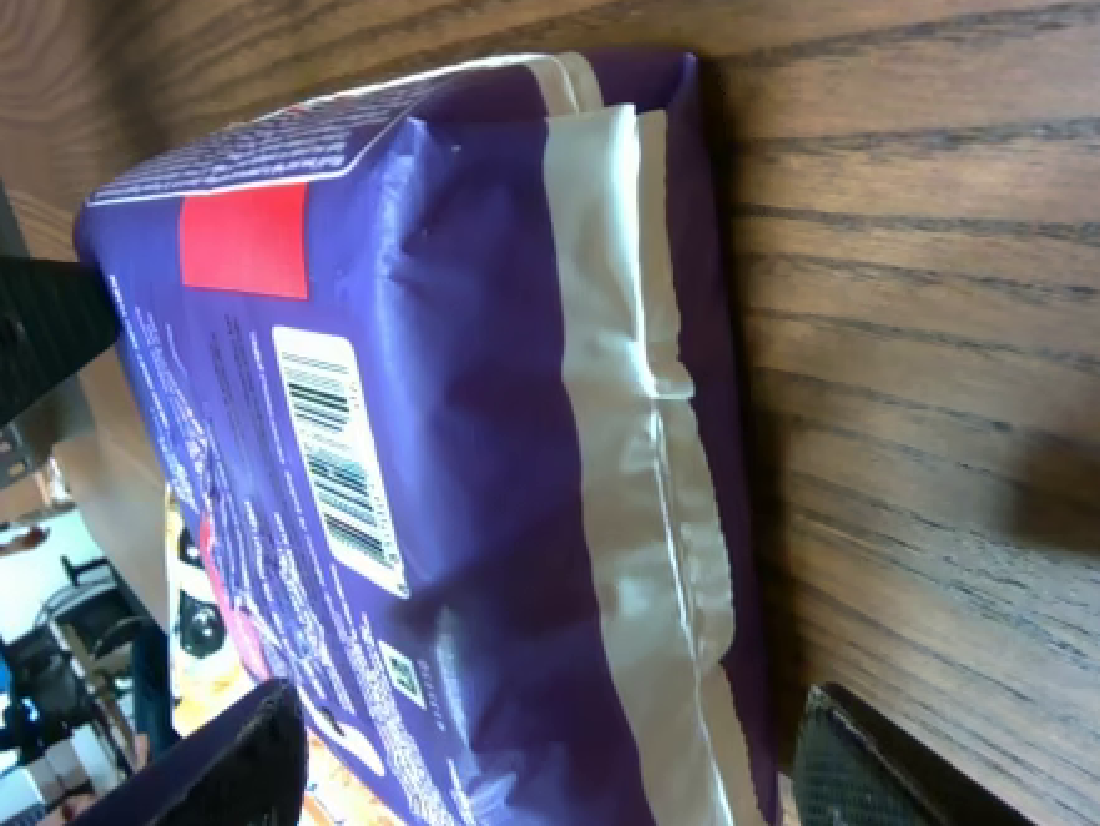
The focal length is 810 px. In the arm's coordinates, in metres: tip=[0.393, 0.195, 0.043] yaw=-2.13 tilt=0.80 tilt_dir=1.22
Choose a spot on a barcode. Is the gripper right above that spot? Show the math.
Barcode: pixel (330, 450)
Going straight down, the gripper lands at: (640, 646)
Offset right in the picture ≈ -0.035 m
Offset up in the picture ≈ 0.023 m
Picture right, in the arm's axes = (cos(yaw), sin(yaw)) = (cos(-2.13), sin(-2.13)) = (-0.531, -0.848)
Picture up, in the arm's axes = (-sin(yaw), cos(yaw)) = (0.848, -0.531)
Move = offset right × picture right + offset up × picture up = -0.035 × (-0.531, -0.848) + 0.023 × (0.848, -0.531) = (0.038, 0.017) m
Goal = tip + move = (0.393, 0.195) + (0.038, 0.017) = (0.431, 0.212) m
Distance to move = √(0.038² + 0.017²) = 0.042 m
Lined up (within 0.02 m)? 0.042 ≥ 0.02, so no
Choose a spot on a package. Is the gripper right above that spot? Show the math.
Package: pixel (455, 505)
Going straight down, the gripper lands at: (640, 646)
Offset right in the picture ≈ -0.015 m
Offset up in the picture ≈ 0.024 m
Picture right, in the arm's axes = (cos(yaw), sin(yaw)) = (cos(-2.13), sin(-2.13)) = (-0.531, -0.848)
Picture up, in the arm's axes = (-sin(yaw), cos(yaw)) = (0.848, -0.531)
Move = offset right × picture right + offset up × picture up = -0.015 × (-0.531, -0.848) + 0.024 × (0.848, -0.531) = (0.028, 0.000) m
Goal = tip + move = (0.393, 0.195) + (0.028, 0.000) = (0.421, 0.195) m
Distance to move = √(0.028² + 0.000²) = 0.028 m
Lined up (within 0.02 m)? 0.028 ≥ 0.02, so no
